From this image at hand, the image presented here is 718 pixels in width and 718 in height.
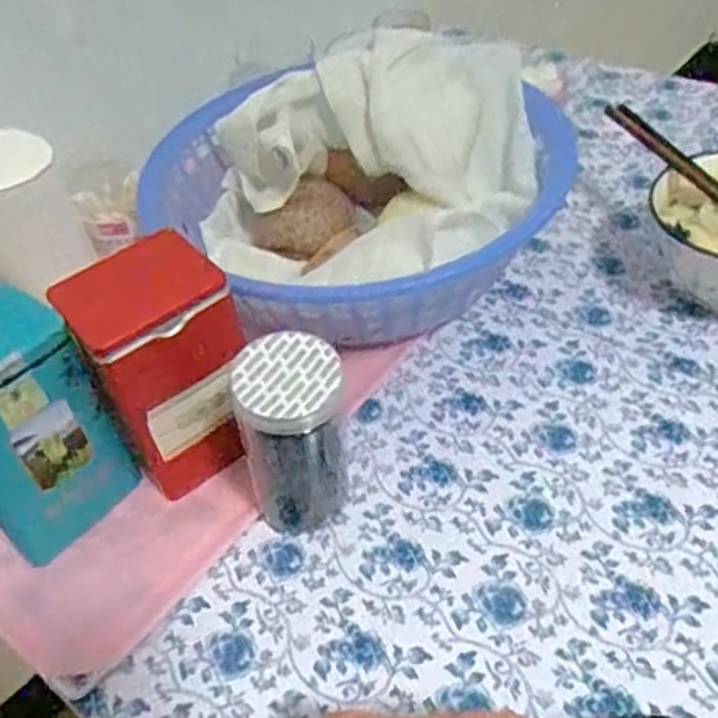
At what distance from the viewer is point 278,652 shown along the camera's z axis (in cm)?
41.5

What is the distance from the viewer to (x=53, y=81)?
0.627 meters

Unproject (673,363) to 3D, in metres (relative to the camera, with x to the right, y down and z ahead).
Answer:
(0.219, 0.003, 0.533)

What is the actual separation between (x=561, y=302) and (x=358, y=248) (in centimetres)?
17.2

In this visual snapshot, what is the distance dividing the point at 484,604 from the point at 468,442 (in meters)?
0.113

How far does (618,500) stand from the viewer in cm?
46.0

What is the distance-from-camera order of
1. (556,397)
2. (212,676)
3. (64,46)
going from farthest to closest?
(64,46)
(556,397)
(212,676)

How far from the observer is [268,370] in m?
0.391

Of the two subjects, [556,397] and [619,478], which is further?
[556,397]

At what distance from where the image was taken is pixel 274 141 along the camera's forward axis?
58.7 cm

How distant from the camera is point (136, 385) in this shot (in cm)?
45.2

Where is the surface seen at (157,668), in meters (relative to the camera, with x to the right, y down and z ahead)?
(-0.109, 0.168, 0.414)

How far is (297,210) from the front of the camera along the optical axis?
613 mm

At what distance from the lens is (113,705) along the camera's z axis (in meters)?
0.402

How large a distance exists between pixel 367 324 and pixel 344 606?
0.183 metres

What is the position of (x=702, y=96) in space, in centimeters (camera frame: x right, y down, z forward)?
(35.3, -26.9, 78.6)

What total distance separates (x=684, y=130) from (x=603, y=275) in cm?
24.7

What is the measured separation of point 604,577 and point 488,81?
1.283 feet

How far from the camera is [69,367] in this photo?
1.353 feet

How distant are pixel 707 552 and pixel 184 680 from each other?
297mm

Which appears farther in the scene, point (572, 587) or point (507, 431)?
point (507, 431)

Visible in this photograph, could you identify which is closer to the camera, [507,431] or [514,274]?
[507,431]

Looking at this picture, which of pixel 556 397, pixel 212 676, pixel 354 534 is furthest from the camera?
pixel 556 397
